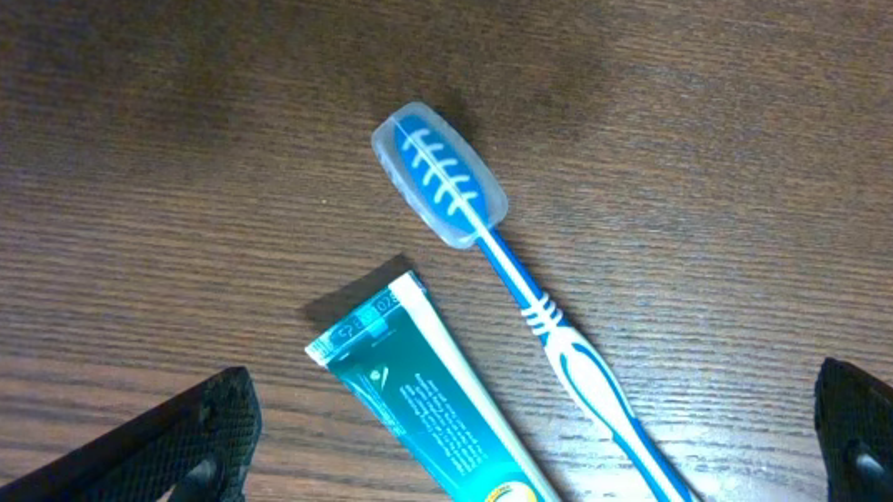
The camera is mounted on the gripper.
With respect to the fingers, the blue-and-white toothbrush is located on the left.
The forward offset of the teal toothpaste tube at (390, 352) from the gripper's fingertips along the tool axis is 0.043 m.
The lateral shift required before the jaws line up with the teal toothpaste tube is 0.034 m to the left.
The along-axis distance from the fingertips to the blue-and-white toothbrush works out to 0.047 m.
